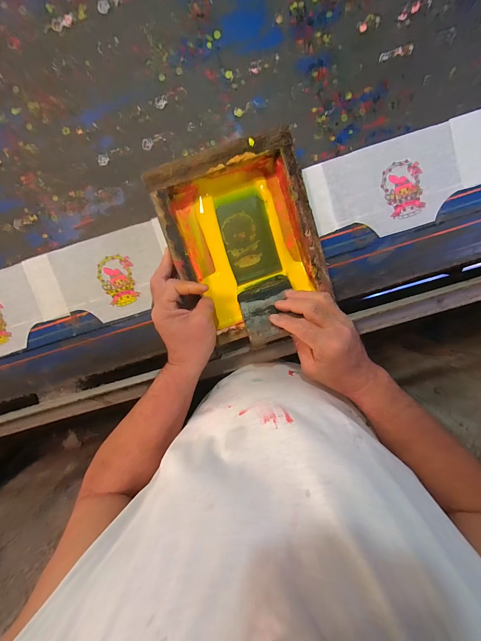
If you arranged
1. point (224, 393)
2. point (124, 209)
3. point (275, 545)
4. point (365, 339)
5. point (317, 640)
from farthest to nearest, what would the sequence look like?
point (365, 339), point (124, 209), point (224, 393), point (275, 545), point (317, 640)

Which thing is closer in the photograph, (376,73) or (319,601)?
(319,601)

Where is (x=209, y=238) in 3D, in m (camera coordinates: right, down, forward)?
(-0.049, -0.133, 0.437)

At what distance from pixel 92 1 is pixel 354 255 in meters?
0.578

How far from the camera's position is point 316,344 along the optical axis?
1.068 ft

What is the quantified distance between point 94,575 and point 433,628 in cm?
25.3

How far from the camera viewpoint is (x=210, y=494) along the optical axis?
25.1cm

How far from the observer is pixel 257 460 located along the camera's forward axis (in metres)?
0.292

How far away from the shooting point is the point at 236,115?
0.436 metres

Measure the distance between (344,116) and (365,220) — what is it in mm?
165

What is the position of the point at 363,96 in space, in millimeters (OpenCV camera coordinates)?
(195, -352, 425)

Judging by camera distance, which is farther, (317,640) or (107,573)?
(107,573)

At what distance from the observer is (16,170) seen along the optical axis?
46.0 centimetres

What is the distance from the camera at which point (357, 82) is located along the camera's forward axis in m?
0.424

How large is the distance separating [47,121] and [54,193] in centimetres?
11.5

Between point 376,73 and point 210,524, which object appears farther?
point 376,73

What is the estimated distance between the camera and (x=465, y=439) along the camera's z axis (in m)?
0.642

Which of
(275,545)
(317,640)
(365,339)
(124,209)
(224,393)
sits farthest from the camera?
(365,339)

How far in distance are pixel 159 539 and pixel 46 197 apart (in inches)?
20.64

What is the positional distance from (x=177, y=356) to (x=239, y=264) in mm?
185

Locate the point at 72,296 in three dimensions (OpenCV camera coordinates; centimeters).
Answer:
(-29.3, -4.0, 47.1)

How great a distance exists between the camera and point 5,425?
513mm

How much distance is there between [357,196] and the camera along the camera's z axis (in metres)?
0.433
